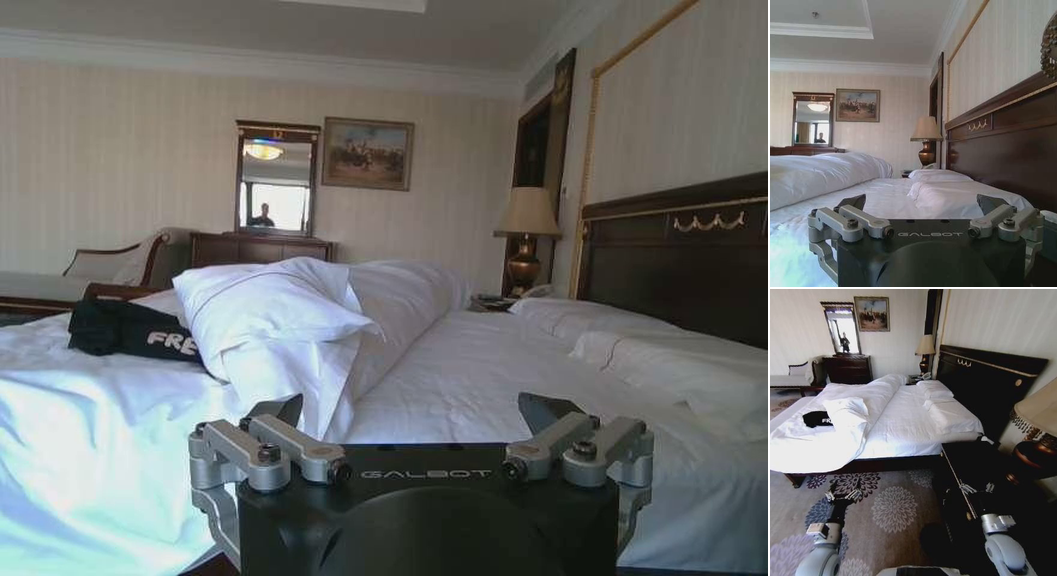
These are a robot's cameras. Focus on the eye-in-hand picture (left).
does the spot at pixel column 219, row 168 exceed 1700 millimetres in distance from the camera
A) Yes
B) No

A

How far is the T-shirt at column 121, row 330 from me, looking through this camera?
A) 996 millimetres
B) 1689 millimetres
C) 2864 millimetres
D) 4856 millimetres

A

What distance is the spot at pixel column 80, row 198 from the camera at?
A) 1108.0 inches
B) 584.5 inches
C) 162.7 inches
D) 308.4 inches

C

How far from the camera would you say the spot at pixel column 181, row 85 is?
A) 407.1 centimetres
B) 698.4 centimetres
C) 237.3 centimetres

A

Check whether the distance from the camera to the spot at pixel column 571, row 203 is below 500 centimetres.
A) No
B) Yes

B

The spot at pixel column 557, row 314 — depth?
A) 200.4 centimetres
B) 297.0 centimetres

A

